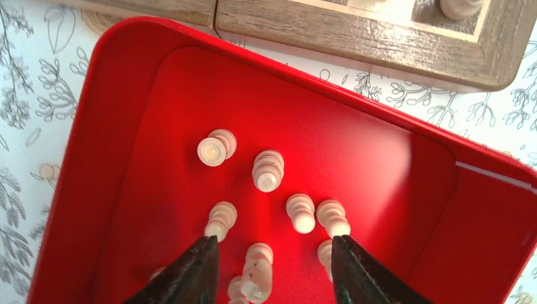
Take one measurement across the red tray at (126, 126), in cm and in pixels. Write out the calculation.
Physical size ≈ 17.1 cm
Edges: (64, 161), (517, 161)
Size in the image = 517 − 64 = 453 px
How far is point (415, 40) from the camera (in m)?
0.125
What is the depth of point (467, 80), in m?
0.129
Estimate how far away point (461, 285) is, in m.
0.130
